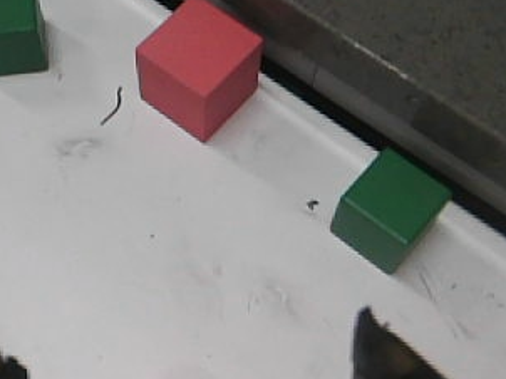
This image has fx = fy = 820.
From the viewpoint of someone facing the lens, which side is the pink cube seen at x=196, y=64 on when compared to the green cube seen at x=394, y=202, left or right? -> right
If a sideways scanning beam hits the pink cube seen at x=196, y=64 after the green cube seen at x=394, y=202, is it travelling toward the left or right? -> left
